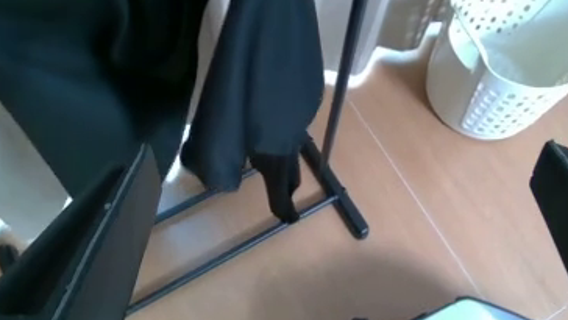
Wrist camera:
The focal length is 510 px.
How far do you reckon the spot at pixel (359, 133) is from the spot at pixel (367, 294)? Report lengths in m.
0.434 metres
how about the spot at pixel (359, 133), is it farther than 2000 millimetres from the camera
No
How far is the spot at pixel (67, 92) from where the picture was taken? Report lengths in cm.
38.8 centimetres
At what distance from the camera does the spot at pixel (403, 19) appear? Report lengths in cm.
128.0 centimetres
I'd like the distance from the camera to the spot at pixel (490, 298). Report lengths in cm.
119.2 centimetres
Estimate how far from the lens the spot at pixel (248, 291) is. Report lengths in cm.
118.7 centimetres
